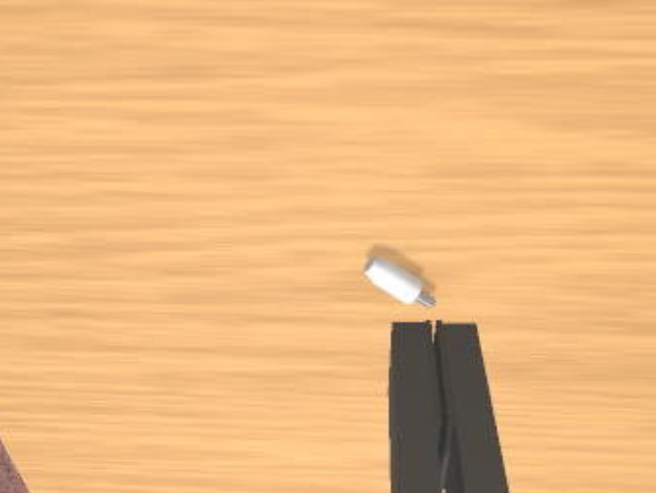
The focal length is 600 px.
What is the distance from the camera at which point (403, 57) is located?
0.695 feet

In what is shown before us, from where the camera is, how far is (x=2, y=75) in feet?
0.756

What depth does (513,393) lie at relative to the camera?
0.299 metres

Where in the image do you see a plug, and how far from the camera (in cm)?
(397,281), 25.2 cm

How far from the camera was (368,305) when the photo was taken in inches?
10.83

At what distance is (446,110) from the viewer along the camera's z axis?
0.725 feet

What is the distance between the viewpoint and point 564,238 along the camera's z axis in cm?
24.6

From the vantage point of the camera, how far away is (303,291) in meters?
0.274
